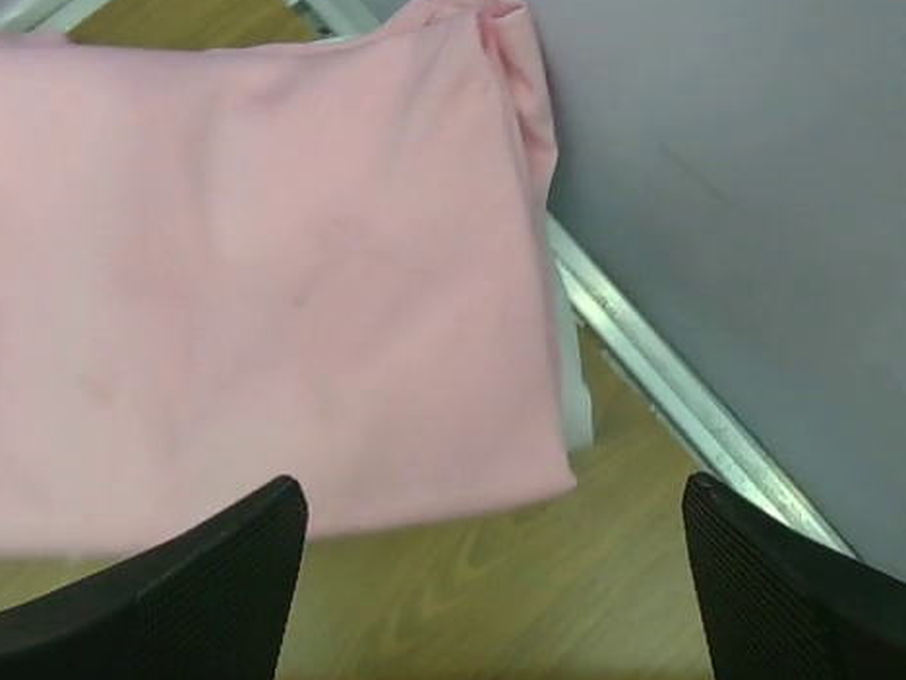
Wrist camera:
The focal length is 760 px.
Seen from the camera, the pink cloth @ (x=208, y=274) lies at a depth of 302 mm.
To grasp the pink cloth @ (x=208, y=274), the jaws have to slide left.
